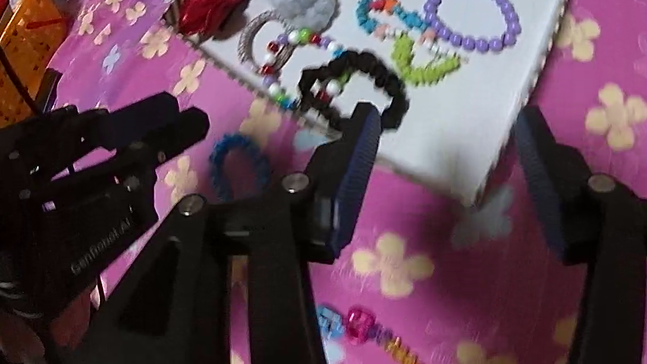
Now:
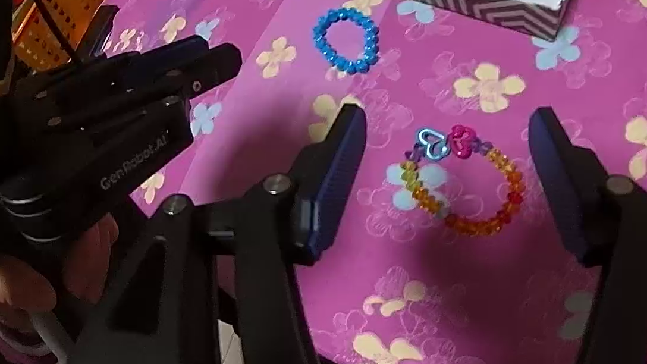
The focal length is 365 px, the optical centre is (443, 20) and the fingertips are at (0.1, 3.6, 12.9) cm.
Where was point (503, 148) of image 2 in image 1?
[404, 338]
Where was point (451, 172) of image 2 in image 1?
[350, 353]
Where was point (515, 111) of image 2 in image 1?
[421, 298]
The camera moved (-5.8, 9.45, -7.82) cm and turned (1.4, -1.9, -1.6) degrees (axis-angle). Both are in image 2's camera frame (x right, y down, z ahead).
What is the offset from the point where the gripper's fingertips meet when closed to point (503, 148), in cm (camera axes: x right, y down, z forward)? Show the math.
In image 1: (404, 338)
Lens distortion: too large to triangulate
Depth by eye ≈ 21.4 cm
Right of the camera ≈ 3.7 cm
Down from the camera ≈ 7.9 cm
From the fingertips = (right, down, depth) - fingertips = (3.7, 7.9, 21.4) - (0.1, 3.6, 12.9) = (3.6, 4.3, 8.5) cm
Would the fingertips close on that exact spot? no
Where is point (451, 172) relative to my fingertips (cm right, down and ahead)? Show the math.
In image 1: (350, 353)
Lens distortion: too large to triangulate
Depth by eye ≈ 21.0 cm
Right of the camera ≈ 0.5 cm
Down from the camera ≈ 9.3 cm
From the fingertips = (right, down, depth) - fingertips = (0.5, 9.3, 21.0) - (0.1, 3.6, 12.9) = (0.4, 5.7, 8.1) cm
Would the fingertips close on that exact spot? no
